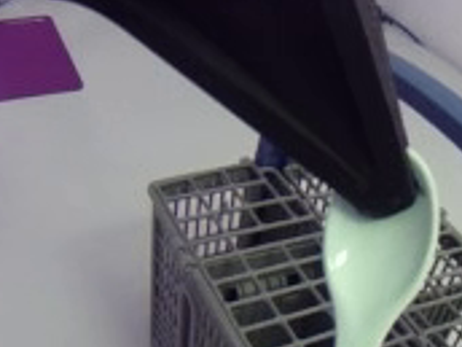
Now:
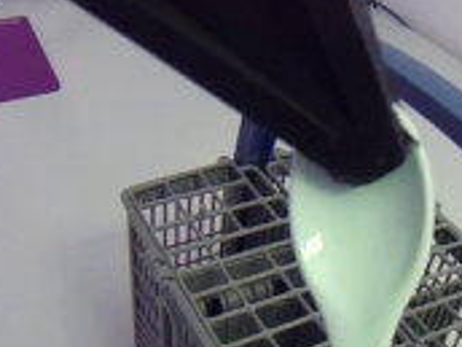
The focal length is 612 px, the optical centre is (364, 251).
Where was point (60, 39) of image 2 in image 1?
[81, 39]
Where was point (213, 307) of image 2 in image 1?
[230, 295]
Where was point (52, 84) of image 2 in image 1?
[74, 83]
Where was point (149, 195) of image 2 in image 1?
[174, 189]
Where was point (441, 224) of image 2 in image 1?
[445, 232]
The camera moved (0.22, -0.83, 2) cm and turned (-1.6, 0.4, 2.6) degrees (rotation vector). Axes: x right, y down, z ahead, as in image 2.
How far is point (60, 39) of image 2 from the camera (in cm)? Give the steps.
Same point in image 1: (81, 39)
Lens distortion: too large to triangulate
Depth by eye ≈ 65.9 cm
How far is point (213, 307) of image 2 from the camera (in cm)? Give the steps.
Same point in image 1: (230, 295)
Lens distortion: small
Without the rotation = (230, 295) rotated by (1.6, -0.4, -2.6) degrees = (228, 284)
Disparity in y = 284 - 307 = -23 px
Pixels from centre = 284 - 251 = 33 px
Depth = (focal length * move down - pixels from centre * move ahead) / disparity = (612 * (-0.83) - 33 * 2) / (-23) = (-507.96 - 66) / (-23) = -573.96 / (-23) = 25.0 cm
